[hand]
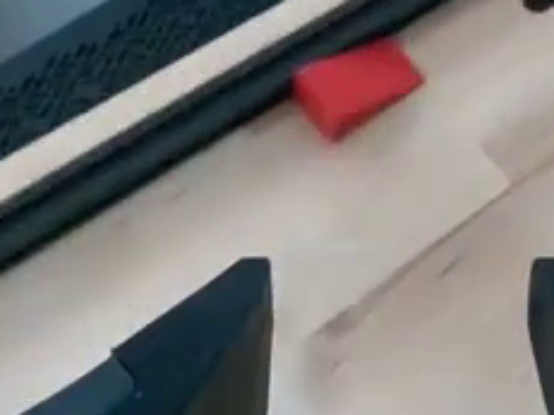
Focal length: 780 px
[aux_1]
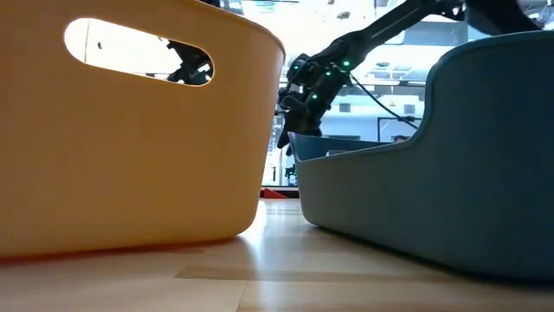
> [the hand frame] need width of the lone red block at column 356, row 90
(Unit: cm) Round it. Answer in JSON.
{"value_cm": 3}
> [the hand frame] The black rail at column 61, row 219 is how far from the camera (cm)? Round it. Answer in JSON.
{"value_cm": 32}
